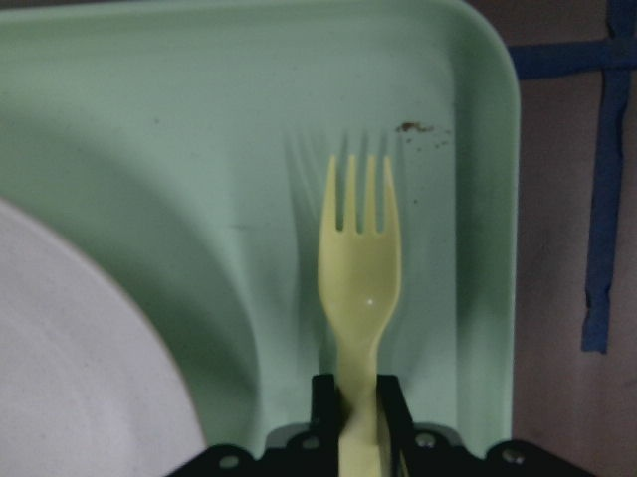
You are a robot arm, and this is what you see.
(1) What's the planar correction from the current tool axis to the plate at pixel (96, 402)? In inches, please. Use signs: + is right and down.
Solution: [-3.3, -0.2]
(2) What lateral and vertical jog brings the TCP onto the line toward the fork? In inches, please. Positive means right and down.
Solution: [0.0, -2.0]
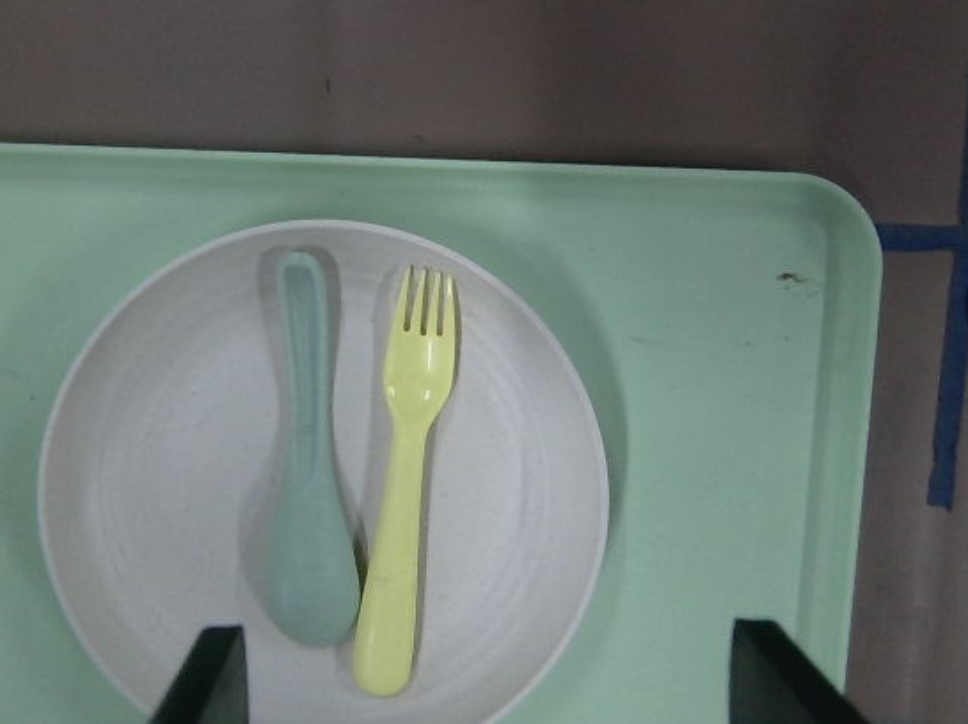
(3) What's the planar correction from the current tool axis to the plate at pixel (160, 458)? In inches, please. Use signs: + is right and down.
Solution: [-4.4, -0.1]
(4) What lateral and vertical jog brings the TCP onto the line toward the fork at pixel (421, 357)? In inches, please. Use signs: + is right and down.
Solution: [-0.5, -1.6]
